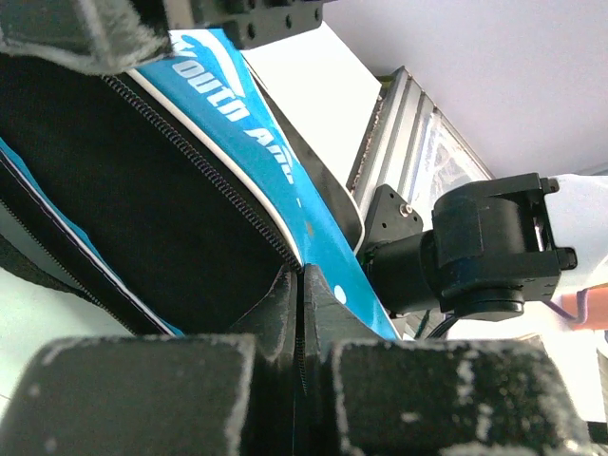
(1) I want to know how far the surface at (117, 150) is from the surface at (462, 416).
Solution: 8.0 inches
(2) Estimate the camera's range to the surface at (381, 144).
Solution: 16.1 inches
(3) the surface at (117, 150) further than 10 inches from cam
Answer yes or no.
Solution: no
(4) The surface at (189, 244) — depth?
Solution: 7.9 inches
(5) Depth reading at the surface at (462, 416)?
Solution: 1.2 inches
